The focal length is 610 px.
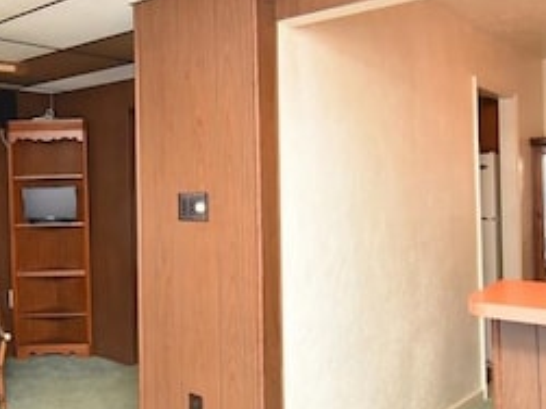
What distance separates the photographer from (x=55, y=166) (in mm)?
5113

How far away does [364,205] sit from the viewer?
320 centimetres

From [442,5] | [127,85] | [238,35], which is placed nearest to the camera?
[238,35]

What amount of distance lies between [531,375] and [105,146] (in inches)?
148

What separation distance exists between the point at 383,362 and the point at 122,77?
9.48 ft

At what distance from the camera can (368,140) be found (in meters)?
3.23

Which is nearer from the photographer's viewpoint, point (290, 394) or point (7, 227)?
point (290, 394)

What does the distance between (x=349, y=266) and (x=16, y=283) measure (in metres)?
3.19

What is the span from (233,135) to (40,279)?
11.0 feet

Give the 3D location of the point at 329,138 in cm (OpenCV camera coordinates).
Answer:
(23, -30, 291)

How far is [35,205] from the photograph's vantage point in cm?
495

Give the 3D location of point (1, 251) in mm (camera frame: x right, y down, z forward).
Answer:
(-2352, 414, 4922)

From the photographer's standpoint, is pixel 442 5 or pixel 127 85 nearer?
pixel 442 5

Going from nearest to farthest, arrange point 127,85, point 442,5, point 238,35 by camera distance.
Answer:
point 238,35 < point 442,5 < point 127,85

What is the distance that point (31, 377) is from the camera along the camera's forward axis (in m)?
4.46

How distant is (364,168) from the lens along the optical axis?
3.19m

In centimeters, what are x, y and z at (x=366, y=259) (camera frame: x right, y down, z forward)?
(42, 27, 322)

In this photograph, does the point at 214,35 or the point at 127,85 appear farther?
the point at 127,85

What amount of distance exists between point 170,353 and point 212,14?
1.49 metres

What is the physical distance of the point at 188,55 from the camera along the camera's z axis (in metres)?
2.61

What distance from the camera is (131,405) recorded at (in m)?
4.01

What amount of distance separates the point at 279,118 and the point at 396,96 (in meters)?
1.14

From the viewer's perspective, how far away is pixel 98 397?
4147 mm
